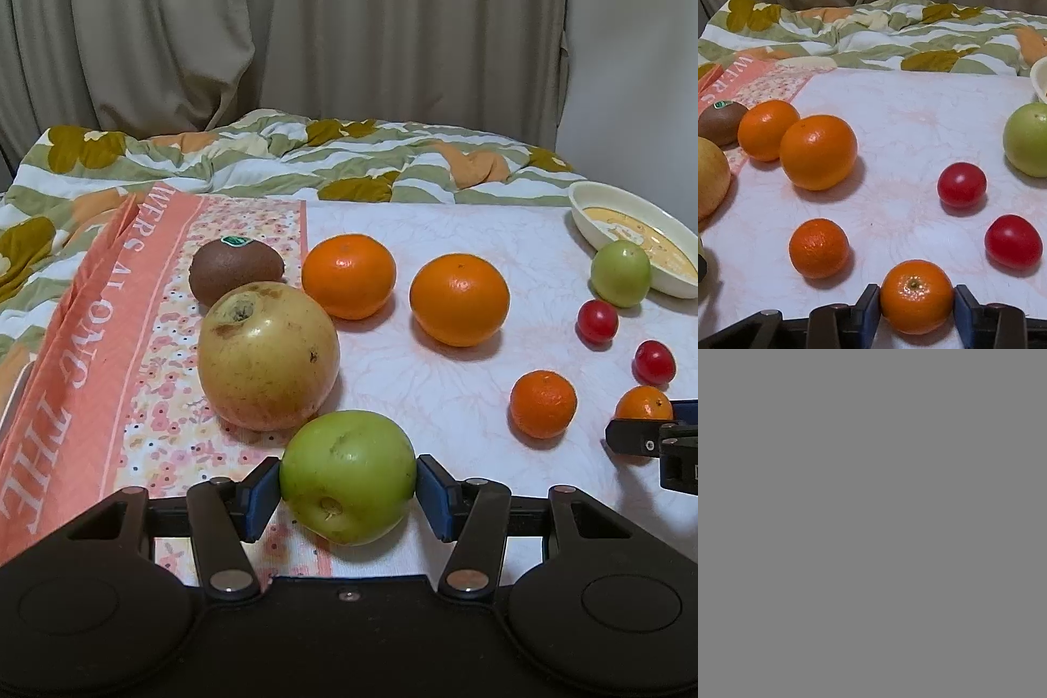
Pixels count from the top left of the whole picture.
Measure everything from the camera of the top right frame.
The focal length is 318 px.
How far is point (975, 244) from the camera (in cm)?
19.7
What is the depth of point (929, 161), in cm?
24.4
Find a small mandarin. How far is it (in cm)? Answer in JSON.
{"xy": [917, 296], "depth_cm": 13.0}
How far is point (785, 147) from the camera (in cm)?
21.3
